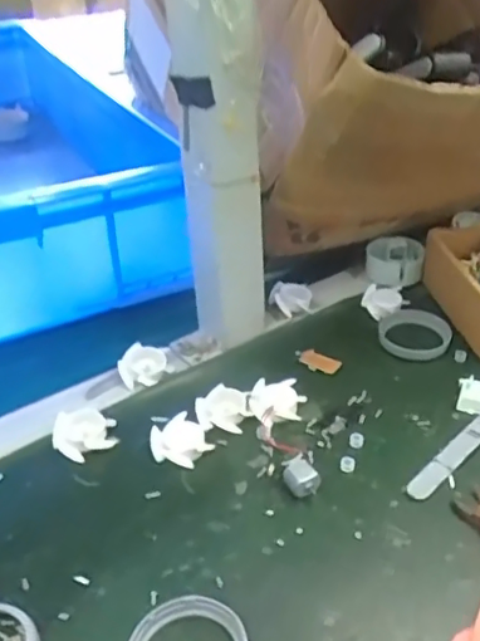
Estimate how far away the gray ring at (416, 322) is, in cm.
59.7
